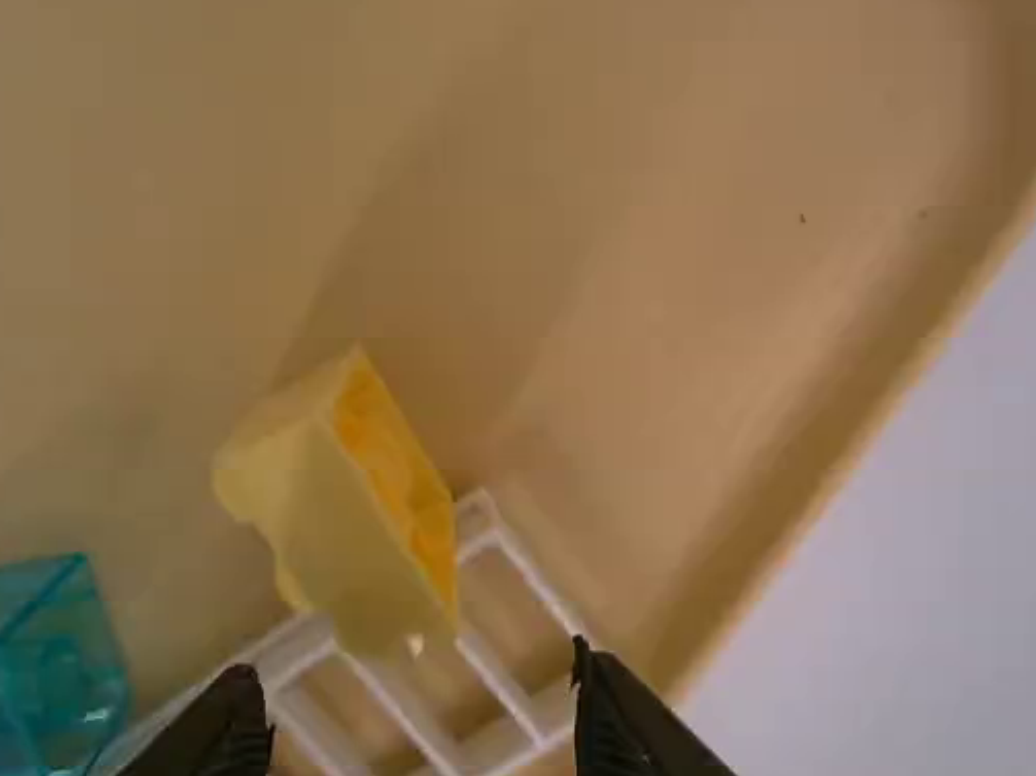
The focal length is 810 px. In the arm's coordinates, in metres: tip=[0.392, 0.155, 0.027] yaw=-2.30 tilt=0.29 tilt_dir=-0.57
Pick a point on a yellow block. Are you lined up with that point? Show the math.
Yellow block: at (340, 497)
Where the gripper would land: (432, 569)
Gap right in the image ≈ -0.009 m
Gap up in the image ≈ 0.025 m
Image right, in the arm's axes = (cos(yaw), sin(yaw)) = (cos(-2.30), sin(-2.30)) = (-0.666, -0.746)
Image up, in the arm's axes = (-sin(yaw), cos(yaw)) = (0.746, -0.666)
Move = gap right × image right + gap up × image up = -0.009 × (-0.666, -0.746) + 0.025 × (0.746, -0.666) = (0.025, -0.010) m
New position = tip + move = (0.392, 0.155) + (0.025, -0.010) = (0.417, 0.145) m
Distance to move = √(0.025² + (-0.010)²) = 0.027 m
Lined up (within 0.02 m)? 0.027 ≥ 0.02, so no
